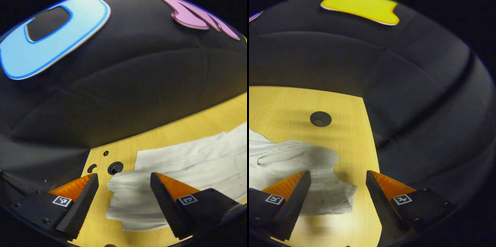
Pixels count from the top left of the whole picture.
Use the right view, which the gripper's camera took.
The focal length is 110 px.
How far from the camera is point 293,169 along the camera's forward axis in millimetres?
134

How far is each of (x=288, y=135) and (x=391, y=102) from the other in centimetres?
37.0

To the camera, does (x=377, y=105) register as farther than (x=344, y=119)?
Yes

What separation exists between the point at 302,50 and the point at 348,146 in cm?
30.6

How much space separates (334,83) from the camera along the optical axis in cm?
32.4

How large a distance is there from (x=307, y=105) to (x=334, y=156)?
182 millimetres

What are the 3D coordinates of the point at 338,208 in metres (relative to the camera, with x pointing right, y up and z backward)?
(-0.040, -0.161, -0.126)

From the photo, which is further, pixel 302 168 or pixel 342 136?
pixel 342 136

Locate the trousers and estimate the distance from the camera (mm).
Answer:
(255,154), 102 mm

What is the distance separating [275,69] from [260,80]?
8.5 centimetres

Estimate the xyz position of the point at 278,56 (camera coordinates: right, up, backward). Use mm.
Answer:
(-230, 221, -158)

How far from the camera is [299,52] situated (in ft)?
0.60

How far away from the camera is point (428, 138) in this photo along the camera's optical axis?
0.39 metres

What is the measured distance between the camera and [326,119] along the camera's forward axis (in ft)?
0.86

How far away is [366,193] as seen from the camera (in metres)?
0.17

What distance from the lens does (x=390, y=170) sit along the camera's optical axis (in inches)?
18.82

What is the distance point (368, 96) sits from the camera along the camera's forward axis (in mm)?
410

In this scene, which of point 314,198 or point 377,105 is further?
point 377,105

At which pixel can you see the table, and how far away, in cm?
(283, 103), 22.4 cm
